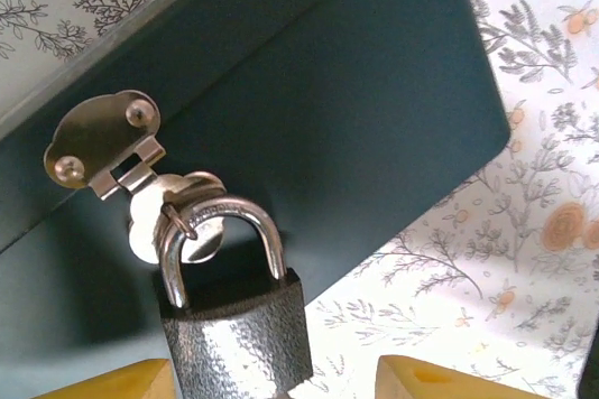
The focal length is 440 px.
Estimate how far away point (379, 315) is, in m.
0.30
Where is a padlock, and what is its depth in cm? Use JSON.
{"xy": [237, 341], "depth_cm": 8.2}
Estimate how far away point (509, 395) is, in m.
0.07
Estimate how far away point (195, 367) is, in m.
0.08
